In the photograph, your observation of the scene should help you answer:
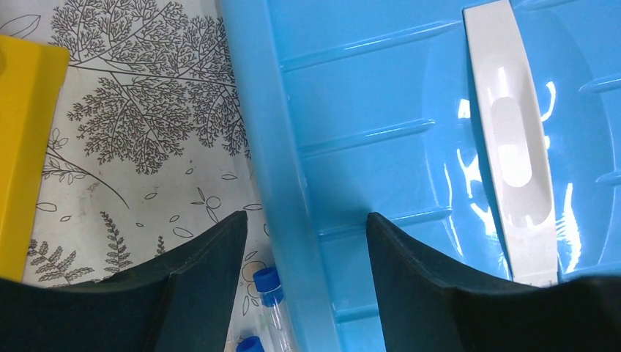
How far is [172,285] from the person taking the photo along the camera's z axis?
7.1 centimetres

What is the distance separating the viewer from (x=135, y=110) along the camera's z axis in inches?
5.93

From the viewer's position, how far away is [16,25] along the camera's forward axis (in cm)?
13.9

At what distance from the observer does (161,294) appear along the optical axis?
66 millimetres

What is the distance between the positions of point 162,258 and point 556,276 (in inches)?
6.61

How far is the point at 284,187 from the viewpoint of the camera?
147 millimetres

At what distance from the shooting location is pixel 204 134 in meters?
0.159

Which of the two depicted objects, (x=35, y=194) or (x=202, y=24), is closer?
(x=35, y=194)

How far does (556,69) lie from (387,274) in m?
0.120

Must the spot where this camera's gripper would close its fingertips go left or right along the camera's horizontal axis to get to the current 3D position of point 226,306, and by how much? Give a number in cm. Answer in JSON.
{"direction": "left", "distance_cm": 3.0}

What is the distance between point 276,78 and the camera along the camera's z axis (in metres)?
0.144

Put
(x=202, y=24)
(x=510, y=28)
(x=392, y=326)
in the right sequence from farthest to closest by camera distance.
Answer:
(x=202, y=24)
(x=510, y=28)
(x=392, y=326)

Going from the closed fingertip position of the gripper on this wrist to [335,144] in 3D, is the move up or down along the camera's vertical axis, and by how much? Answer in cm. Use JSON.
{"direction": "up", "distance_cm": 3.5}

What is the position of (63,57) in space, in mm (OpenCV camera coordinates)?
(-112, -55, 140)

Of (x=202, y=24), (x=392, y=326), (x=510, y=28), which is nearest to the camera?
(x=392, y=326)

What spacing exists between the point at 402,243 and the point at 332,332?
0.075 meters

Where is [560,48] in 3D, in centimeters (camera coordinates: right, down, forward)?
(11.0, -5.8, 13.8)

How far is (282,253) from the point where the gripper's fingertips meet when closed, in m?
0.021

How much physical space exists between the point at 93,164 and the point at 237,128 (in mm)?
69

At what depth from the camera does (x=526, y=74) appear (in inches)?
5.42

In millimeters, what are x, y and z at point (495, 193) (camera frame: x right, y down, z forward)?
(83, 7, 142)

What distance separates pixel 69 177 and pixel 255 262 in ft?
0.315

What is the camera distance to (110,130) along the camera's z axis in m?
0.148

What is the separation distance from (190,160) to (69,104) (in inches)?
2.32

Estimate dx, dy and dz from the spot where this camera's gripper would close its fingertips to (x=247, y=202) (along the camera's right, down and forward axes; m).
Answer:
(-0.031, -0.007, 0.015)

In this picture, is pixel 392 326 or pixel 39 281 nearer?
pixel 392 326

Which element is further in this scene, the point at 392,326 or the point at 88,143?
the point at 88,143
